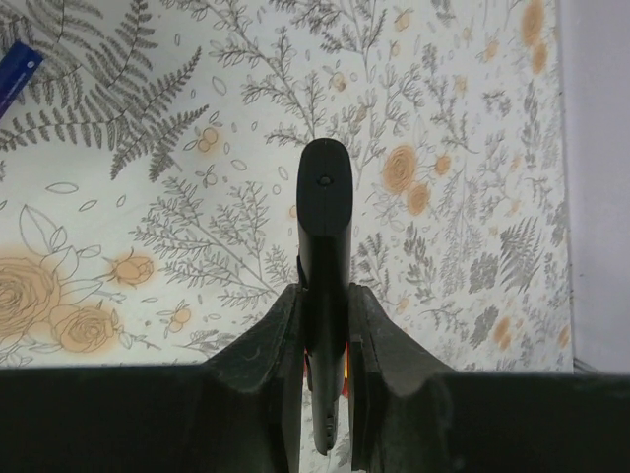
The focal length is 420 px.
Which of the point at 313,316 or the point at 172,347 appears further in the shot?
the point at 172,347

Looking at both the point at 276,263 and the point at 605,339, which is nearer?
the point at 276,263

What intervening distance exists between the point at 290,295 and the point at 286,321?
0.023 metres

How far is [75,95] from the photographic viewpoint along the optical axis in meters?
0.192

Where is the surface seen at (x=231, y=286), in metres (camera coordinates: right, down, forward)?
(-0.053, 0.032, 0.276)

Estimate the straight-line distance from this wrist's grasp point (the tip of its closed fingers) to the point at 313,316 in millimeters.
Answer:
30

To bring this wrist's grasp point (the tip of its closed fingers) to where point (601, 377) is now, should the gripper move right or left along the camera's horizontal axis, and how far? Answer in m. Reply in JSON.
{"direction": "right", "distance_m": 0.017}

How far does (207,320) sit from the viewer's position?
0.899 ft

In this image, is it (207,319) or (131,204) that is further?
(207,319)

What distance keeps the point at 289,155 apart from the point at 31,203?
5.47 inches

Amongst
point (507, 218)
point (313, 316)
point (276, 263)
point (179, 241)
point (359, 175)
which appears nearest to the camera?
point (313, 316)

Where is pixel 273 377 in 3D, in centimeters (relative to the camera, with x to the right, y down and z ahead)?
(-0.7, 2.3, 6.9)

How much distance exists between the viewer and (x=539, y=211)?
0.529 metres

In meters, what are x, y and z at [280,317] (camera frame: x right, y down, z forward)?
(-0.009, 0.020, 0.106)

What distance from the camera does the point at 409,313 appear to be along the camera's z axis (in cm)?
41.7

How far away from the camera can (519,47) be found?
1.260 feet

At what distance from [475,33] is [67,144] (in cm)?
30.9

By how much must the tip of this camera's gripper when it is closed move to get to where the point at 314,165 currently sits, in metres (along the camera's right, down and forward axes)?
(-0.006, -0.040, -0.034)

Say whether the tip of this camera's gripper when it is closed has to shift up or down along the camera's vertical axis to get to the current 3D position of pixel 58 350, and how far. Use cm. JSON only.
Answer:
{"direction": "down", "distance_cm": 3.9}

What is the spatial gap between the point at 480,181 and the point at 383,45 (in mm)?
192

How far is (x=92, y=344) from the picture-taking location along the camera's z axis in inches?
9.22

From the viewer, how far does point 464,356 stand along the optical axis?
53.0cm

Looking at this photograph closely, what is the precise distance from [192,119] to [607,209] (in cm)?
57.7

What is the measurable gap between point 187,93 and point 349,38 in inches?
4.43

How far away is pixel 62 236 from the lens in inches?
8.20

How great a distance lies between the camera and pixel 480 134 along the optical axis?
15.35 inches

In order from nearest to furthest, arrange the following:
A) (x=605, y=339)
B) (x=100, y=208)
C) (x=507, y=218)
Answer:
(x=100, y=208) < (x=507, y=218) < (x=605, y=339)
